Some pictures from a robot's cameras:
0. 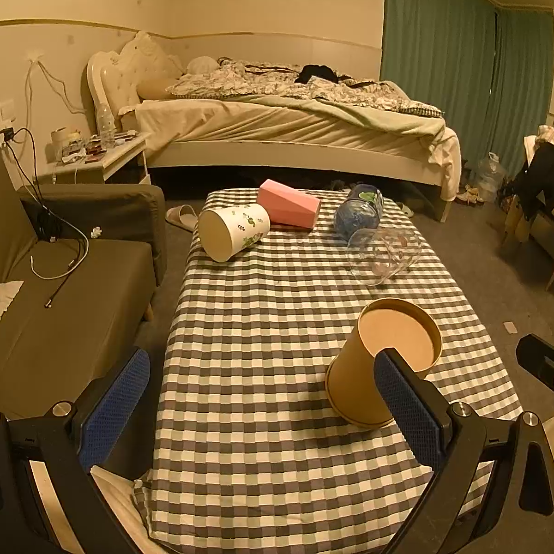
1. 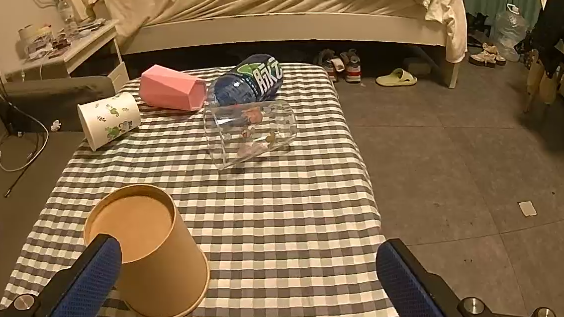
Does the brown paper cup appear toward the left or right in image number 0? right
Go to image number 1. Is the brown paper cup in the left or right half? left
